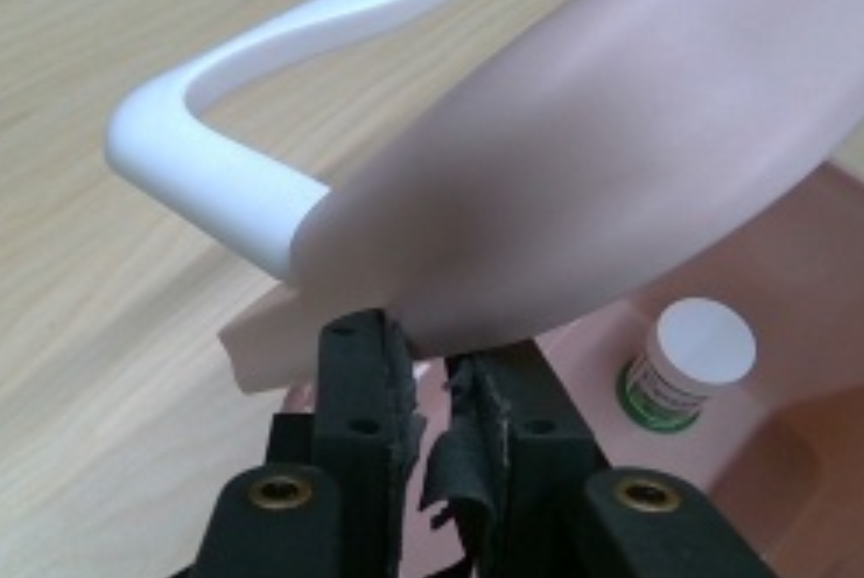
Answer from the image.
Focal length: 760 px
The small bottle width? No need to be exact.

about 0.03 meters

the depth at the small bottle? No need to be exact.

about 0.30 meters

Need to know how long the small bottle is before moving on. No need to be exact.

about 0.06 meters

